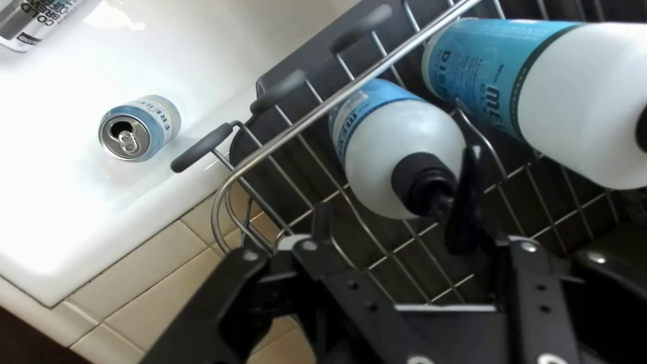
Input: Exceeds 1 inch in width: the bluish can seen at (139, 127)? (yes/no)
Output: Yes.
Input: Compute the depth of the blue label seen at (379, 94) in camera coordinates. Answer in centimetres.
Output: The blue label seen at (379, 94) sits about 22.2 centimetres away.
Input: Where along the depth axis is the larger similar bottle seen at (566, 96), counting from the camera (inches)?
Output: Approximately 6.1 inches.
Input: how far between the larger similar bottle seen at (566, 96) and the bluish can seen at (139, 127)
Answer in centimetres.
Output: My estimate is 39.8 centimetres.
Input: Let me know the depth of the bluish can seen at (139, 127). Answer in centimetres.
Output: It's about 40.8 centimetres away.
